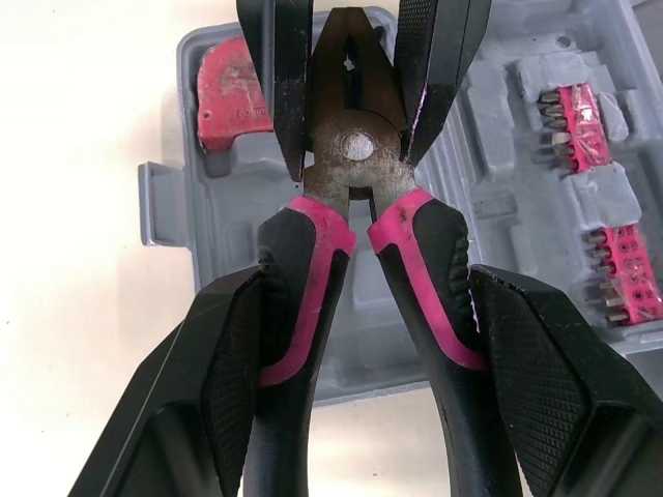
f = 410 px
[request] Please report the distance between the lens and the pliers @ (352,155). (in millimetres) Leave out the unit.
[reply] 99
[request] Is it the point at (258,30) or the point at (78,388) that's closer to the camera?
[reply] point at (258,30)
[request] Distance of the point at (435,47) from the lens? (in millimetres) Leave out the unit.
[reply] 89
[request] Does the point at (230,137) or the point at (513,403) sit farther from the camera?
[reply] point at (230,137)
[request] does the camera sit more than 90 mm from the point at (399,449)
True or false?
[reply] True
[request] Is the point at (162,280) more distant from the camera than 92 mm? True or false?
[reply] True
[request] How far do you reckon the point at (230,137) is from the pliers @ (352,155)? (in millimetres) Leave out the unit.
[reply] 126
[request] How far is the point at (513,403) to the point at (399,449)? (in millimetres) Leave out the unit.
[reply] 126
